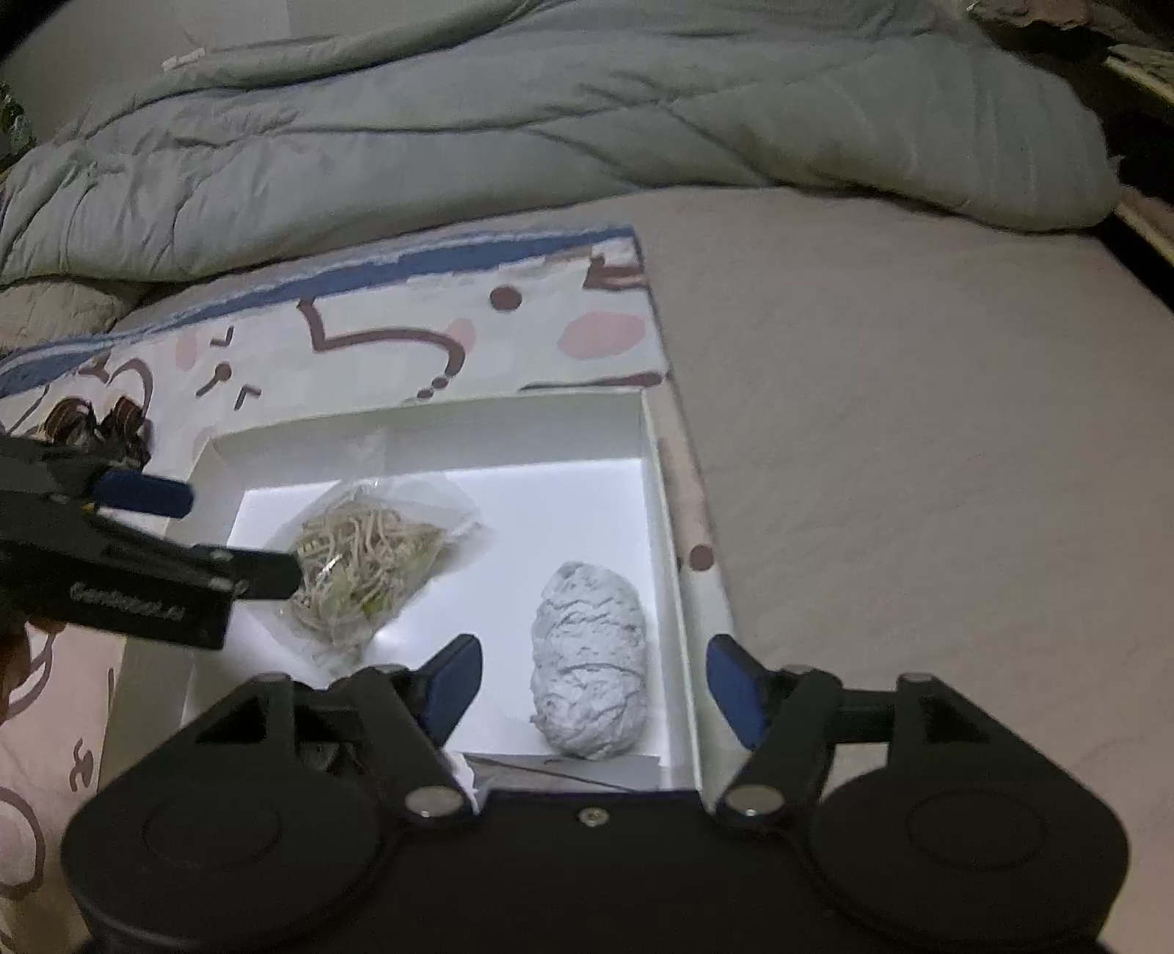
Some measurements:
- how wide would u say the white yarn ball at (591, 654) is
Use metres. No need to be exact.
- roughly 0.05 metres
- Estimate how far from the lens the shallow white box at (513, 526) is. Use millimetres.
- Estimated at 286 millimetres.
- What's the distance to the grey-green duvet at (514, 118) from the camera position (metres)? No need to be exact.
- Its depth is about 0.48 metres.
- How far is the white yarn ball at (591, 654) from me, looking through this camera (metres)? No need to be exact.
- Depth: 0.20 metres.
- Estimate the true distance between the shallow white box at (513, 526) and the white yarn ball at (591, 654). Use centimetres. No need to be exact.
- Just about 11 centimetres.
